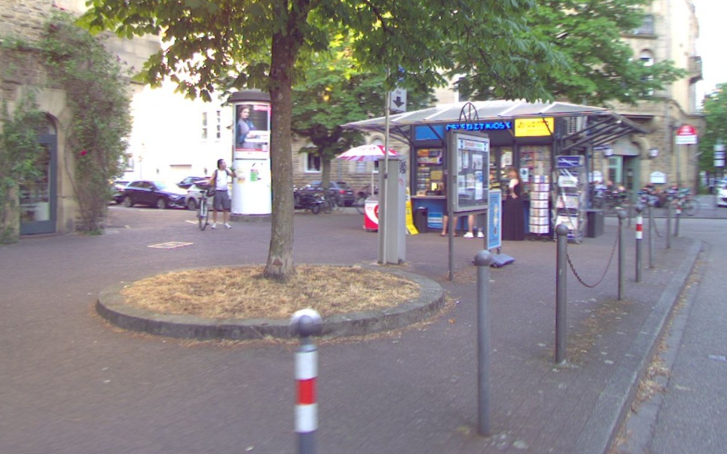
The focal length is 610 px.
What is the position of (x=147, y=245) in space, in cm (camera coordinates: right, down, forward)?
(-434, 35, 1202)

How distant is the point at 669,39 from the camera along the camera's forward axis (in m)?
30.5

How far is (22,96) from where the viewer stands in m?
12.1

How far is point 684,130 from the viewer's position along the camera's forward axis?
31.6 meters

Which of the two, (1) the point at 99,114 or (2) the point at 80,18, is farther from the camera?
(1) the point at 99,114

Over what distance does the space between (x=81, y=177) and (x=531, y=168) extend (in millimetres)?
10327

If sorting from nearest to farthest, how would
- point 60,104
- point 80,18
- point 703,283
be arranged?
point 80,18 < point 703,283 < point 60,104

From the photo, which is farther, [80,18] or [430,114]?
[430,114]

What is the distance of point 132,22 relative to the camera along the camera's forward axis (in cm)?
689

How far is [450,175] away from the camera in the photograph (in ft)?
27.9

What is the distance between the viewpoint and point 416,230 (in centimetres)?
1493

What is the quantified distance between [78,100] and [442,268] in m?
9.29

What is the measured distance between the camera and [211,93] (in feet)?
27.6

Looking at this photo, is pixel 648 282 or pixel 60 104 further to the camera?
pixel 60 104

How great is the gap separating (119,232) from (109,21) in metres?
8.10

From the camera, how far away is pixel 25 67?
12.3 metres

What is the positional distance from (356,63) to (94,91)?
7.21 m

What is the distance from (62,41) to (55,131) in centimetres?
195

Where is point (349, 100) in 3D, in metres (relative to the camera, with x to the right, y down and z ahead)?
(-0.49, -4.25, 20.88)

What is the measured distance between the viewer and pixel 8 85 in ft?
39.3

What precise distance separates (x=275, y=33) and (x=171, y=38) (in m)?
1.42

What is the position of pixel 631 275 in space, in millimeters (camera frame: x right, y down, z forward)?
(3806, 647, 8973)

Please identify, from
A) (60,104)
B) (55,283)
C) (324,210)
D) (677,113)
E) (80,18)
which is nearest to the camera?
(80,18)
